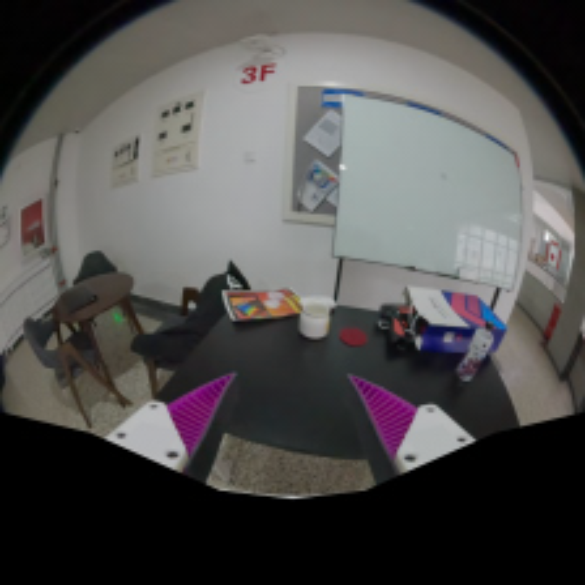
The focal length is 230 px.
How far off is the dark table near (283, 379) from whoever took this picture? Roughly 526 mm.
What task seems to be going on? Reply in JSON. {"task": "a two-fingered gripper seems about to handle items on a table", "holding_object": false}
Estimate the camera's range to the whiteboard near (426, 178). It's roughly 874 mm from the lens.
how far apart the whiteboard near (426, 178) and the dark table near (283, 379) About 1083 mm, straight-line.
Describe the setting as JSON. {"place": "indoor room or lounge area", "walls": "white", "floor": "speckled"}
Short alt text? Fisheye view of a gripper over a cluttered black table
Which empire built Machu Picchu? The Inca Empire built Machu Picchu in the 15th century.
